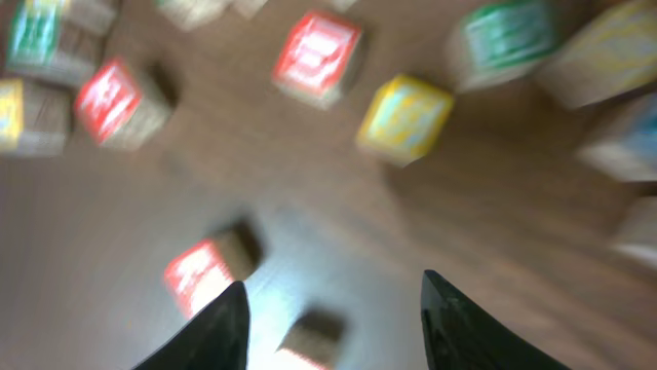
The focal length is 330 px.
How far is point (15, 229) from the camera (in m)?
0.22
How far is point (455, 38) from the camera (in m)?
0.18
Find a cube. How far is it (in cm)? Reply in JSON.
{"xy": [412, 106], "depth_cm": 15.4}
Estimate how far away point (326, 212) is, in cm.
19.2
